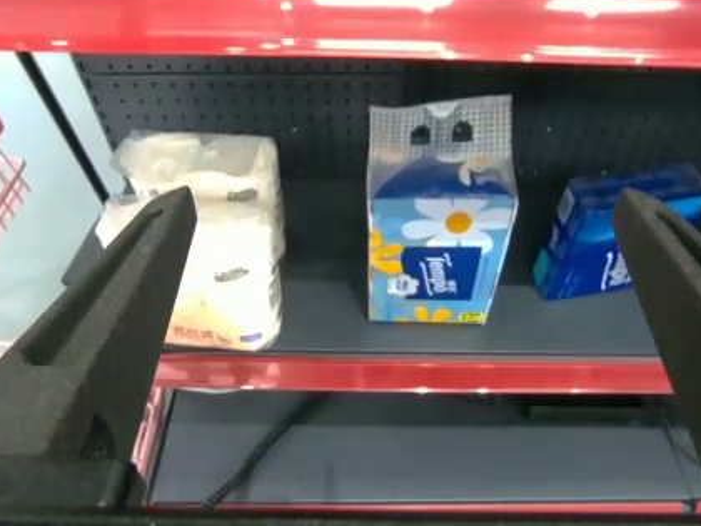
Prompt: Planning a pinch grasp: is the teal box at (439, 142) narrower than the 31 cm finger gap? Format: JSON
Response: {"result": true}

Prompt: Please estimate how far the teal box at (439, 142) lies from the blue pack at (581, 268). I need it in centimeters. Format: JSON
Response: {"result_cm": 23.7}

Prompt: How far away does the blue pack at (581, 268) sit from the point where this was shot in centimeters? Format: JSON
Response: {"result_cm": 61.4}

